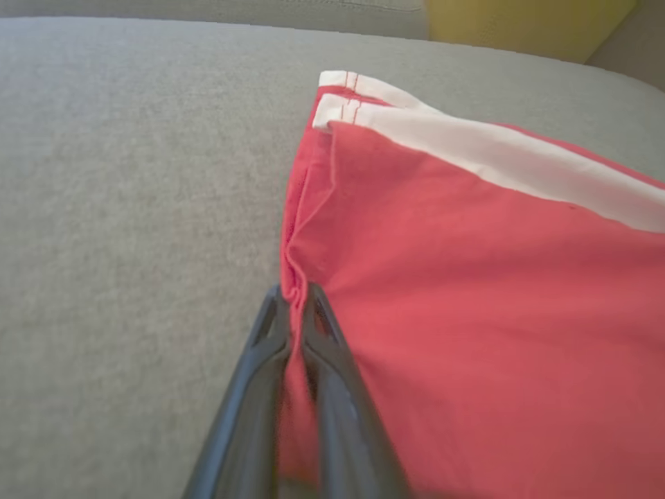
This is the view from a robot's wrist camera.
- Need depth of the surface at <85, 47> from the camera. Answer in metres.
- 0.16 m
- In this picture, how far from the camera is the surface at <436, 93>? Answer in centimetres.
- 22 cm
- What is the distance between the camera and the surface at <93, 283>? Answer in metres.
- 0.09 m
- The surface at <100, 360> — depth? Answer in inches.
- 3 in
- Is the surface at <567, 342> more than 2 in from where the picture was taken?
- yes
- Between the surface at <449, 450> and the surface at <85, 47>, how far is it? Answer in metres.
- 0.23 m
